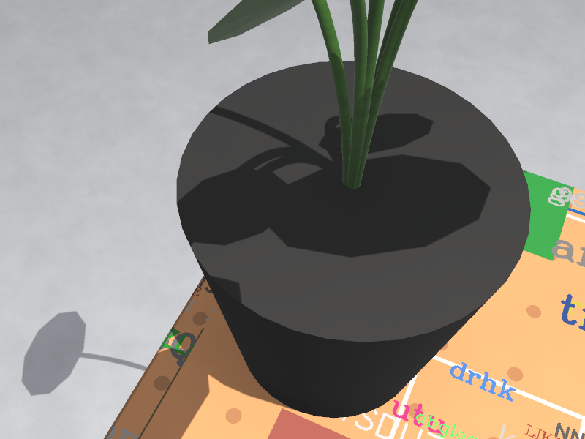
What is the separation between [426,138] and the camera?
292mm

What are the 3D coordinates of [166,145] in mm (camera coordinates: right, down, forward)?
(-221, -130, 1308)

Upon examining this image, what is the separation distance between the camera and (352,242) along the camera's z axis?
26.3cm

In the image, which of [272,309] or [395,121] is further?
[395,121]

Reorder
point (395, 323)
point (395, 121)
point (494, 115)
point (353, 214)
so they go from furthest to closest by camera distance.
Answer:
point (494, 115) → point (395, 121) → point (353, 214) → point (395, 323)

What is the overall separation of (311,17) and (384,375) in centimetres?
131.9

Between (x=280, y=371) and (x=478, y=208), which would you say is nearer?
(x=478, y=208)

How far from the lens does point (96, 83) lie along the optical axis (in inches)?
54.75

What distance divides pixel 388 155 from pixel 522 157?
3.597ft

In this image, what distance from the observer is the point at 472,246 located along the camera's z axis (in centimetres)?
26.3

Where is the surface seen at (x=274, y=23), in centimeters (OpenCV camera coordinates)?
(-3.6, -39.3, 150.4)

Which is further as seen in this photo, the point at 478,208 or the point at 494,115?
the point at 494,115

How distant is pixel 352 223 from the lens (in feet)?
0.877

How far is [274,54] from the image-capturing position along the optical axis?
57.14 inches

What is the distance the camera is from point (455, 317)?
9.70 inches

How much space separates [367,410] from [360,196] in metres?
0.120

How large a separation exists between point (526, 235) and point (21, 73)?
1.309m

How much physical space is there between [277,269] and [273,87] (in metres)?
0.088

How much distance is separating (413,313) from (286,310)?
1.65 inches

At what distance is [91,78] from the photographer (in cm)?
139.8

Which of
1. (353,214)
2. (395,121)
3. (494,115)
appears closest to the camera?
(353,214)

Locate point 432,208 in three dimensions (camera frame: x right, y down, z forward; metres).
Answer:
(0.051, -0.004, 0.272)

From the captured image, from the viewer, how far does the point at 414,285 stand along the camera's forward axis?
0.253m
